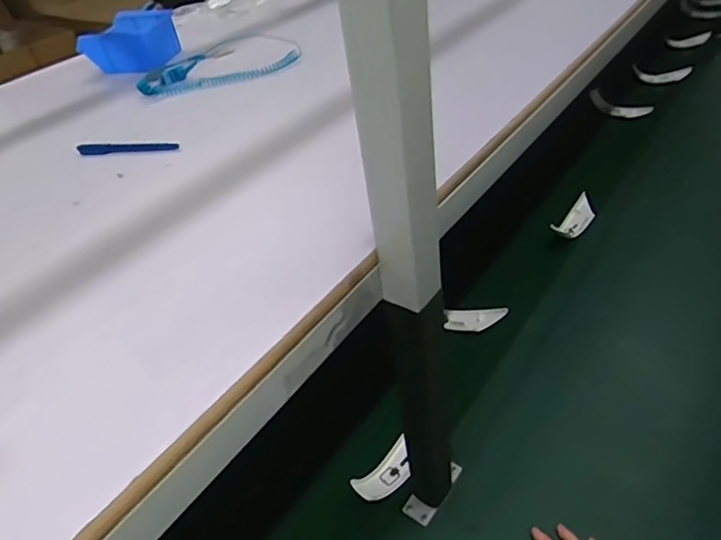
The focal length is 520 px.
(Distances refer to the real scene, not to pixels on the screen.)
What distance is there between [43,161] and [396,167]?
535 millimetres

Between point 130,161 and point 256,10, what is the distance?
544 mm

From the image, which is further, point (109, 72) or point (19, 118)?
point (109, 72)

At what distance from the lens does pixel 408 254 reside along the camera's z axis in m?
0.428

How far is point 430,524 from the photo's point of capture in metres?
0.724

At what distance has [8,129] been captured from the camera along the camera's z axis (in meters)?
0.803

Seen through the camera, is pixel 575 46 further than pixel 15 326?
Yes

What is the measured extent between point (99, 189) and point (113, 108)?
24.4cm

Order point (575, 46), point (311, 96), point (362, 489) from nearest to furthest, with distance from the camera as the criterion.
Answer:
point (311, 96)
point (362, 489)
point (575, 46)

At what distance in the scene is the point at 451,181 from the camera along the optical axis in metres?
0.546

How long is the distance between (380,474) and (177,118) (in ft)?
1.972

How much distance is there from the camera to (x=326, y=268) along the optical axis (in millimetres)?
480

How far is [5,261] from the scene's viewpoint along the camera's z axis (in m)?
0.531

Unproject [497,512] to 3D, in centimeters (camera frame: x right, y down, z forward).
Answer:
(19.4, 34.1, 72.8)

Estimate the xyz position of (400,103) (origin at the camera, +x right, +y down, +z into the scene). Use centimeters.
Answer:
(2.6, -10.9, 34.1)

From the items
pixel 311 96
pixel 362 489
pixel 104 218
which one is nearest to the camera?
pixel 104 218

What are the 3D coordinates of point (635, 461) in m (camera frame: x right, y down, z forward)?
(0.522, 0.364, 0.971)

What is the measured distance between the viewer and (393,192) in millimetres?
396

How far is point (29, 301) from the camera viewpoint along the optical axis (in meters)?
0.500

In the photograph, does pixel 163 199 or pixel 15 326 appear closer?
pixel 15 326

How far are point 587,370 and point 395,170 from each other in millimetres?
746

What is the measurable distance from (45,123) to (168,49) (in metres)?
0.267

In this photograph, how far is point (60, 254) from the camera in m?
0.540
